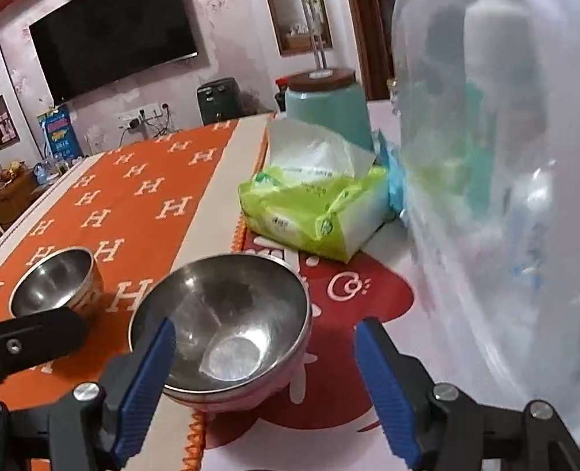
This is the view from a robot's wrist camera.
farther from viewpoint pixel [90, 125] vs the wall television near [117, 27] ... Pixel [90, 125].
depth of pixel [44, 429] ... 5.8 cm.
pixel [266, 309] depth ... 24.2 cm.
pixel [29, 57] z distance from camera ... 167.9 cm.
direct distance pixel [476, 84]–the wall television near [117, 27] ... 212.4 cm.
